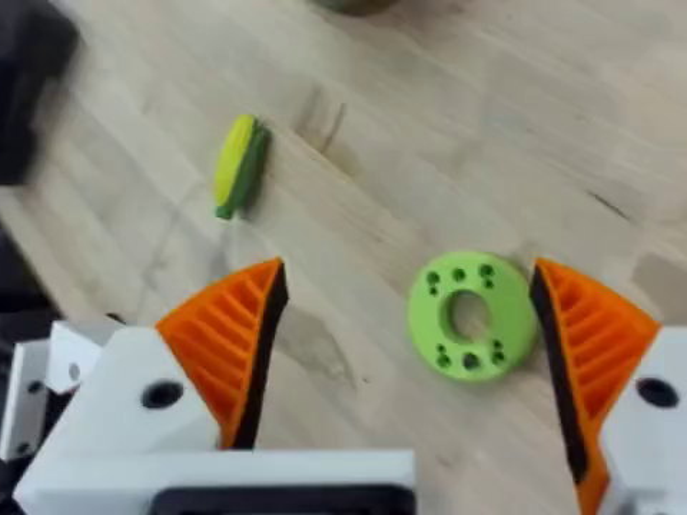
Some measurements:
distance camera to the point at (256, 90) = 48.1 centimeters
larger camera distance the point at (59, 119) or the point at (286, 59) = the point at (59, 119)
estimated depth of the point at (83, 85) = 65.6 centimeters
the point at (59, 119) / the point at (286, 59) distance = 38.3 centimeters
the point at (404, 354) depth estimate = 39.6 centimeters
